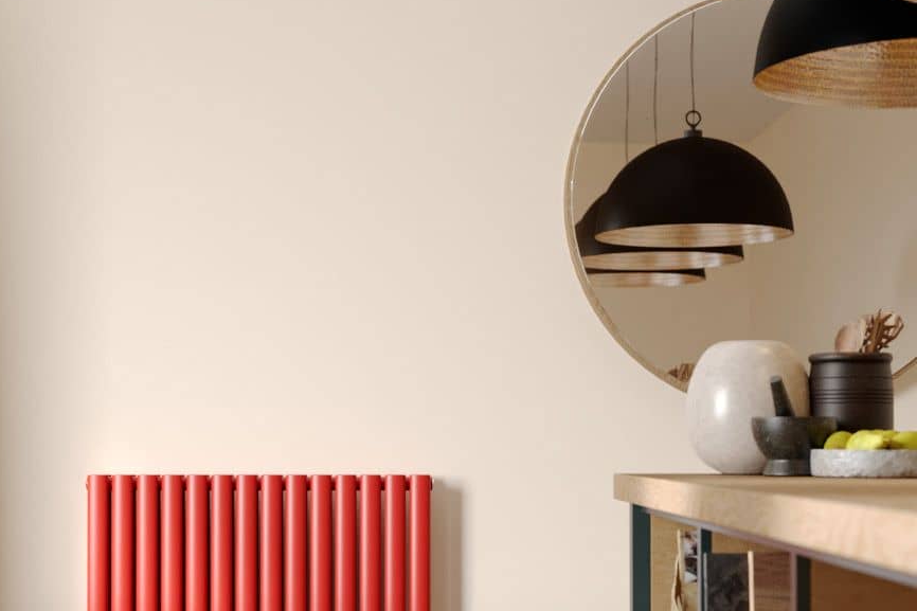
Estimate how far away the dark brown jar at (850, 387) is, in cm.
199.5
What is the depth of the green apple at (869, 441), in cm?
181.2
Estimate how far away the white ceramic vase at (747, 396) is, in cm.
207.6
